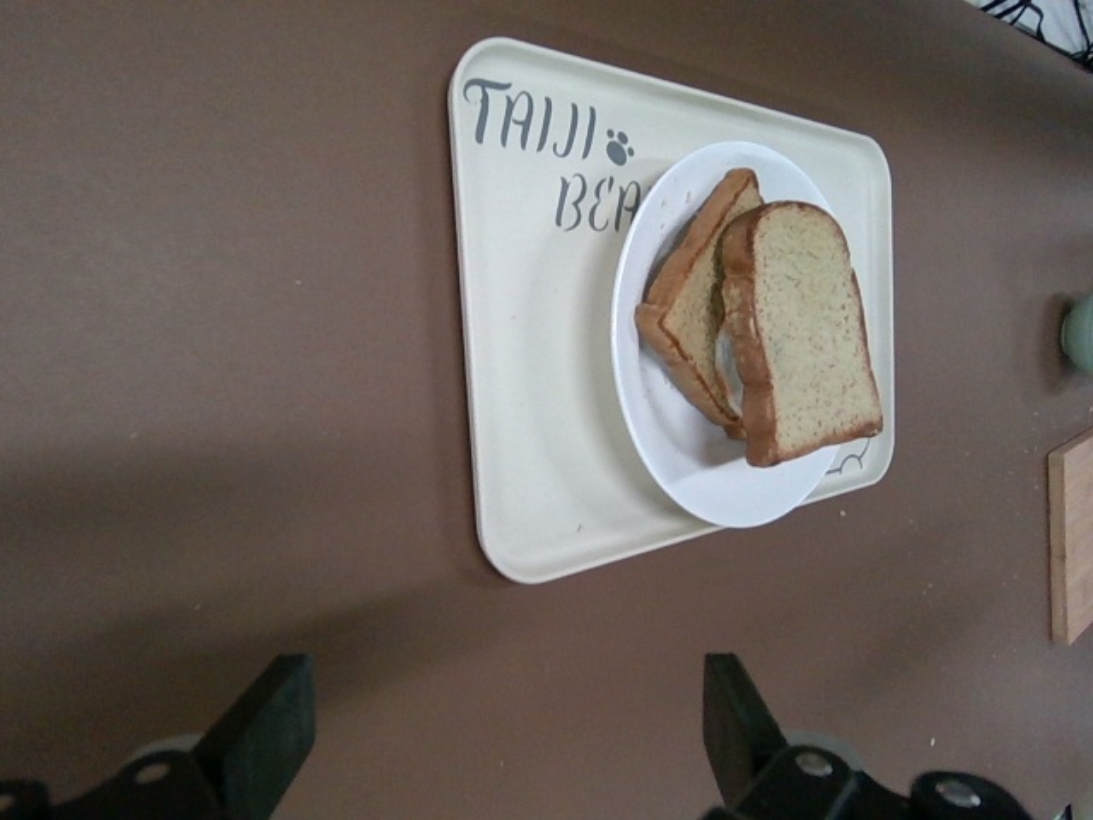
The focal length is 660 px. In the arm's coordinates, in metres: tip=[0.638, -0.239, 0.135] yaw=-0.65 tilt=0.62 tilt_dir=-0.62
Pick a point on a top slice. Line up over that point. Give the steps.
Top slice: at (794, 320)
Going straight down, the gripper lands at: (328, 546)
Error right in the image ≈ 0.233 m
Error up in the image ≈ 0.099 m
Image right, in the arm's axes = (cos(yaw), sin(yaw)) = (cos(-0.65), sin(-0.65)) = (0.796, -0.605)
Image up, in the arm's axes = (-sin(yaw), cos(yaw)) = (0.605, 0.796)
Move = error right * image right + error up * image up = 0.233 * (0.796, -0.605) + 0.099 * (0.605, 0.796) = (0.245, -0.062) m
New position = tip + move = (0.638, -0.239) + (0.245, -0.062) = (0.883, -0.301) m
Length of the move = sqrt(0.245^2 + (-0.062)^2) = 0.253 m
Lined up before the move (within 0.02 m)? 0.253 >= 0.02, so no
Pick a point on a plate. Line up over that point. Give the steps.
Plate: at (689, 453)
Going straight down, the gripper lands at: (328, 546)
Error right in the image ≈ 0.216 m
Error up in the image ≈ 0.022 m
Image right, in the arm's axes = (cos(yaw), sin(yaw)) = (cos(-0.65), sin(-0.65)) = (0.796, -0.605)
Image up, in the arm's axes = (-sin(yaw), cos(yaw)) = (0.605, 0.796)
Move = error right * image right + error up * image up = 0.216 * (0.796, -0.605) + 0.022 * (0.605, 0.796) = (0.185, -0.113) m
New position = tip + move = (0.638, -0.239) + (0.185, -0.113) = (0.823, -0.352) m
Length of the move = sqrt(0.185^2 + (-0.113)^2) = 0.217 m
Lined up before the move (within 0.02 m)? 0.217 >= 0.02, so no
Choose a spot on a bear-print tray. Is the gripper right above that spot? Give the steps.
Bear-print tray: at (564, 137)
Going straight down, the gripper lands at: (328, 546)
Error right in the image ≈ 0.130 m
Error up in the image ≈ 0.196 m
Image right, in the arm's axes = (cos(yaw), sin(yaw)) = (cos(-0.65), sin(-0.65)) = (0.796, -0.605)
Image up, in the arm's axes = (-sin(yaw), cos(yaw)) = (0.605, 0.796)
Move = error right * image right + error up * image up = 0.130 * (0.796, -0.605) + 0.196 * (0.605, 0.796) = (0.222, 0.077) m
New position = tip + move = (0.638, -0.239) + (0.222, 0.077) = (0.860, -0.162) m
Length of the move = sqrt(0.222^2 + 0.077^2) = 0.235 m
Lined up (within 0.02 m)? 0.235 >= 0.02, so no
